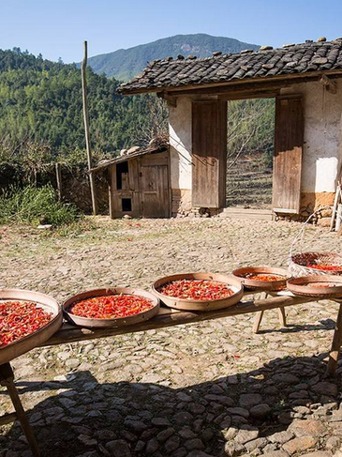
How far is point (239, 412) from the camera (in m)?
2.775
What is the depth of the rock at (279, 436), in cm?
248.6
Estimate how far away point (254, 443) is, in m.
2.438
